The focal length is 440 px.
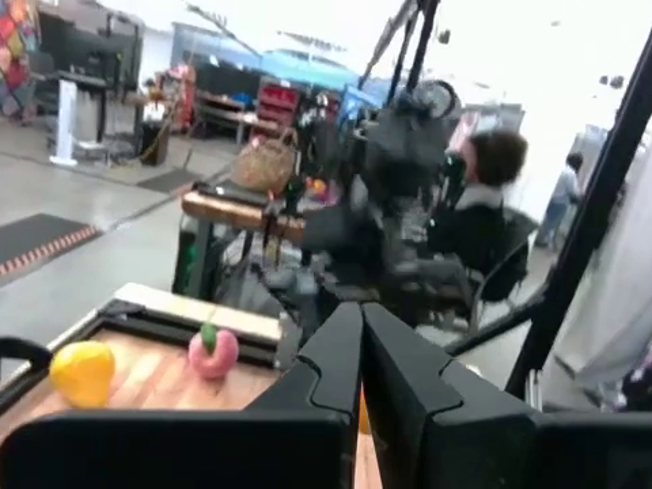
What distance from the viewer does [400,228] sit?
44.2cm

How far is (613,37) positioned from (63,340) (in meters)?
5.146

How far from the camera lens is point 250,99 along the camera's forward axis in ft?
16.970

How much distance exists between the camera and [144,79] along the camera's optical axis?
5187mm

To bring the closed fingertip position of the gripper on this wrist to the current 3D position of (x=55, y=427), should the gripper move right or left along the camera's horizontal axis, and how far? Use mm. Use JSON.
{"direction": "left", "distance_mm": 32}

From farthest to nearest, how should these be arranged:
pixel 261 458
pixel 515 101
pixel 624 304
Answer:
pixel 515 101
pixel 624 304
pixel 261 458

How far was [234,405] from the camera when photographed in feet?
2.131

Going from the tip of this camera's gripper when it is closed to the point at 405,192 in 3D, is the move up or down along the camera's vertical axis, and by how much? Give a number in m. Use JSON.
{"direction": "up", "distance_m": 0.073}

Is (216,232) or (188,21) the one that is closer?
(216,232)

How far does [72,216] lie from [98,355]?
352.8 centimetres

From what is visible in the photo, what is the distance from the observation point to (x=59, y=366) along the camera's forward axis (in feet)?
1.840

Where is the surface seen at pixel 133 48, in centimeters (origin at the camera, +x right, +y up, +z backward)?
(-220.0, 224.9, -502.7)

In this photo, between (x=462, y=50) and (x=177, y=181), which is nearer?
(x=462, y=50)

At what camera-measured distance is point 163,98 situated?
5.258 m

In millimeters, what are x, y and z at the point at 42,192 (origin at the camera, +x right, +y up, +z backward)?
(-2578, 477, -3987)

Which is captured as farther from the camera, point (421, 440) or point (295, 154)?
point (295, 154)

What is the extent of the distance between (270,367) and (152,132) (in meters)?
5.357

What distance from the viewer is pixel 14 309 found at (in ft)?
7.271

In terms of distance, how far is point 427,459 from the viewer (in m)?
0.061

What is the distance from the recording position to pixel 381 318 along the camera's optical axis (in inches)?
3.72

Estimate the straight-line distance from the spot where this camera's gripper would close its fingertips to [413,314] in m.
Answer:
0.310

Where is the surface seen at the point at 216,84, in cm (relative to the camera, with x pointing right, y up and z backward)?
(-128.0, 187.2, -516.4)

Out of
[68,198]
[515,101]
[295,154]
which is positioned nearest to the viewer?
[295,154]

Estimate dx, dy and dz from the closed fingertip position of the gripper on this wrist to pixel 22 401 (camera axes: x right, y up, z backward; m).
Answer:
(-0.399, -0.181, -0.448)

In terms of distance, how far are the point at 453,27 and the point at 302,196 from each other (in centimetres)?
366.3

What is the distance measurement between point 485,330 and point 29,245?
3.142 metres

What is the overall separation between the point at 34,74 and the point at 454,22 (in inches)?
187.64
